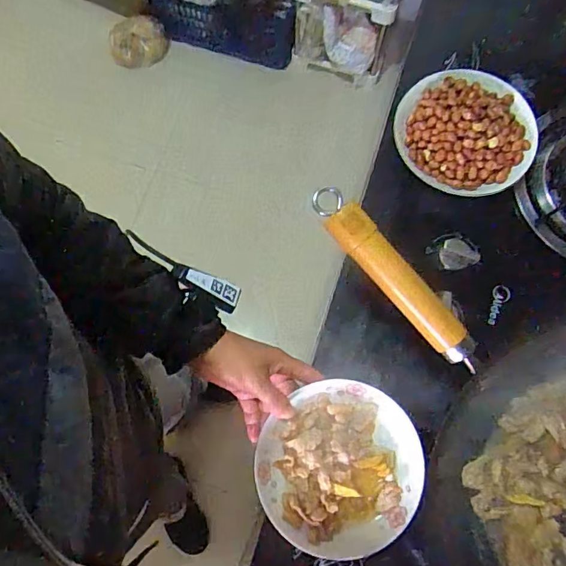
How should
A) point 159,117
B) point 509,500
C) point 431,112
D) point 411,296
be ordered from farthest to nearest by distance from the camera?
point 159,117 > point 431,112 > point 509,500 > point 411,296

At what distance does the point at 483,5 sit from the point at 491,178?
35.1cm

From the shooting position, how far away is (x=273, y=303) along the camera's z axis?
1.785 m

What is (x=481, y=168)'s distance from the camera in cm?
58.6

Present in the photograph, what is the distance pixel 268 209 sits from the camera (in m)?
1.768

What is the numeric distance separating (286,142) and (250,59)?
0.294 meters

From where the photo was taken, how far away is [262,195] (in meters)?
1.759

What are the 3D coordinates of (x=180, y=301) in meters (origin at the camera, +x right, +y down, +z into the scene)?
(-0.100, 0.018, 0.465)

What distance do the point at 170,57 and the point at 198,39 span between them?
0.108m

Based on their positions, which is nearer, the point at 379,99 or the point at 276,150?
the point at 379,99

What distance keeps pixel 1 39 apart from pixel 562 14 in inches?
68.85

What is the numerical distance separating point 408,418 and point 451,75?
43.2 cm

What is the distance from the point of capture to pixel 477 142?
580mm

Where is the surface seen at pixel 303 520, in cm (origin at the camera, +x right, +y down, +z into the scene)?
(2.1, 24.7, 49.4)

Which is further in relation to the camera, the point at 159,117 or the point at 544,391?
the point at 159,117

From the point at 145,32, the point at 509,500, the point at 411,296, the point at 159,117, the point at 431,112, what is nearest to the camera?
the point at 411,296

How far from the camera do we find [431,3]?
2.632 feet

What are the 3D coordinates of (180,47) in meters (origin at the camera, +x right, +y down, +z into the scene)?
(-0.320, -0.734, 1.482)

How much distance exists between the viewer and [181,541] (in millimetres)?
1097

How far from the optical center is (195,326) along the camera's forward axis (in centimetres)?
47.3

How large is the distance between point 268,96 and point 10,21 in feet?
2.973

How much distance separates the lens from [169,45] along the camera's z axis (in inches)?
58.40
